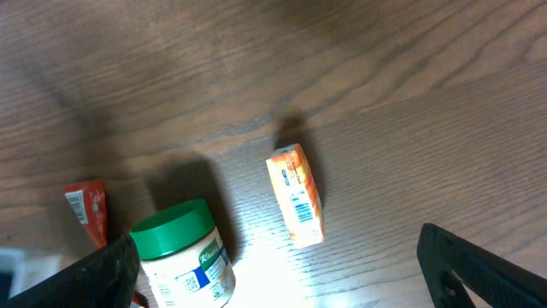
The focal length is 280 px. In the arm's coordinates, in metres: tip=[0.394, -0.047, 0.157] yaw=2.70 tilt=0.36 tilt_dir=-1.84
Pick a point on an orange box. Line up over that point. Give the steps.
Orange box: pixel (293, 183)
Going straight down, the gripper lands at: (280, 188)
Offset right in the image ≈ 0.009 m
Offset up in the image ≈ 0.004 m
Image right, in the arm's axes = (cos(yaw), sin(yaw)) = (cos(2.70), sin(2.70)) = (-0.904, 0.427)
Image up, in the arm's axes = (-sin(yaw), cos(yaw)) = (-0.427, -0.904)
Move = offset right × image right + offset up × image up = 0.009 × (-0.904, 0.427) + 0.004 × (-0.427, -0.904) = (-0.010, 0.000) m
New position = tip + move = (0.394, -0.047) + (-0.010, 0.000) = (0.384, -0.047) m
Distance to move = √((-0.010)² + 0.000²) = 0.010 m
Lined up already (within 0.02 m)? 0.010 < 0.02, so yes
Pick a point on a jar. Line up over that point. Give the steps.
Jar: pixel (185, 261)
Going straight down, the gripper lands at: (280, 188)
Offset right in the image ≈ -0.071 m
Offset up in the image ≈ -0.056 m
Image right, in the arm's axes = (cos(yaw), sin(yaw)) = (cos(2.70), sin(2.70)) = (-0.904, 0.427)
Image up, in the arm's axes = (-sin(yaw), cos(yaw)) = (-0.427, -0.904)
Move = offset right × image right + offset up × image up = -0.071 × (-0.904, 0.427) + (-0.056) × (-0.427, -0.904) = (0.088, 0.020) m
New position = tip + move = (0.394, -0.047) + (0.088, 0.020) = (0.482, -0.027) m
Distance to move = √(0.088² + 0.020²) = 0.090 m
Lined up already (within 0.02 m)? 0.090 ≥ 0.02, so no
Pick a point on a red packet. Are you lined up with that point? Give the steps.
Red packet: pixel (84, 193)
Going straight down, the gripper lands at: (280, 188)
Offset right in the image ≈ -0.188 m
Offset up in the image ≈ -0.018 m
Image right, in the arm's axes = (cos(yaw), sin(yaw)) = (cos(2.70), sin(2.70)) = (-0.904, 0.427)
Image up, in the arm's axes = (-sin(yaw), cos(yaw)) = (-0.427, -0.904)
Move = offset right × image right + offset up × image up = -0.188 × (-0.904, 0.427) + (-0.018) × (-0.427, -0.904) = (0.178, -0.064) m
New position = tip + move = (0.394, -0.047) + (0.178, -0.064) = (0.572, -0.111) m
Distance to move = √(0.178² + (-0.064)²) = 0.189 m
Lined up (within 0.02 m)? 0.189 ≥ 0.02, so no
